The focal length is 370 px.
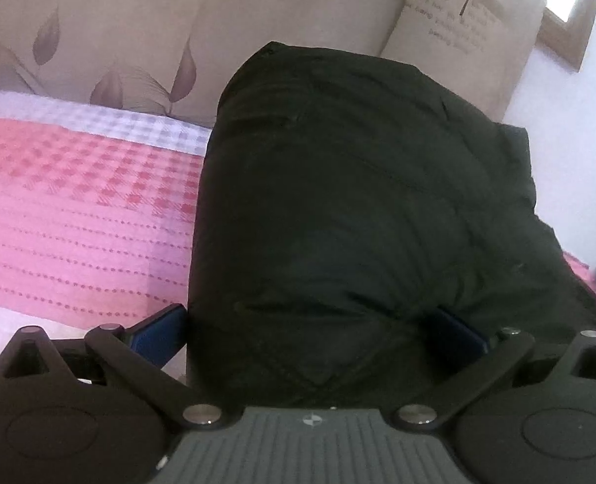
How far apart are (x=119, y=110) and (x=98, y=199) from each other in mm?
258

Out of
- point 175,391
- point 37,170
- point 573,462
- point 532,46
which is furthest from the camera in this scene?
point 532,46

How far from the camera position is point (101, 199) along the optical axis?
288mm

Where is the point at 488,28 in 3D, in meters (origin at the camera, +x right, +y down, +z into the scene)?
(0.270, -0.300, 0.405)

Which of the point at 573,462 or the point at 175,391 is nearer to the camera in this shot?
the point at 573,462

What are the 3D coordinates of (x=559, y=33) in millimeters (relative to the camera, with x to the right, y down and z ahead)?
(440, -345, 424)

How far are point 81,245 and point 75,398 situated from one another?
0.678ft

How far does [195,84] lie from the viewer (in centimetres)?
44.9

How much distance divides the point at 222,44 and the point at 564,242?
767 mm

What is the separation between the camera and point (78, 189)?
289 mm

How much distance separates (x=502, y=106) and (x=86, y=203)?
58.2cm

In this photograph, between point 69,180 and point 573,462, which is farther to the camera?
point 69,180

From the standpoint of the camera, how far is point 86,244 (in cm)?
23.5

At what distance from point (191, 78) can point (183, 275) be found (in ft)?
1.04

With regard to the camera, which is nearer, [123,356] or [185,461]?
[185,461]

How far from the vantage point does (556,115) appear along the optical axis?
0.51 metres

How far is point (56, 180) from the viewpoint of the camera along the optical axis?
0.946ft

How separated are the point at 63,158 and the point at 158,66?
8.42 inches

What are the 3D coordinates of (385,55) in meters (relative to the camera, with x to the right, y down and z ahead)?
(0.115, -0.246, 0.432)

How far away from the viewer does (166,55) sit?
44.5 cm

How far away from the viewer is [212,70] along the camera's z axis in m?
0.44

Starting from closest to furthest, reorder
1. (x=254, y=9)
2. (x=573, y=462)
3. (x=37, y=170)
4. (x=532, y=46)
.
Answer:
(x=573, y=462), (x=37, y=170), (x=254, y=9), (x=532, y=46)

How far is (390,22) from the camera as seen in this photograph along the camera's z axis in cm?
42.3
